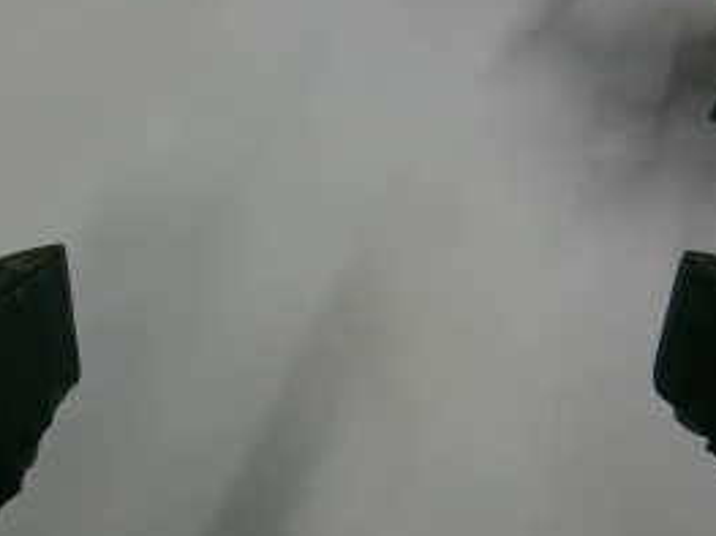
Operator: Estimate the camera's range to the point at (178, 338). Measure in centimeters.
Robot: 22
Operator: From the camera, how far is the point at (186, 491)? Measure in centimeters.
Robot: 20
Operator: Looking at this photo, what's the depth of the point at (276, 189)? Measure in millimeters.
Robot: 259
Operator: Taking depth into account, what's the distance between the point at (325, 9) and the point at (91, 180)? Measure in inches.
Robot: 6
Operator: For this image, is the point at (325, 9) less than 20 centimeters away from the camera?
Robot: no
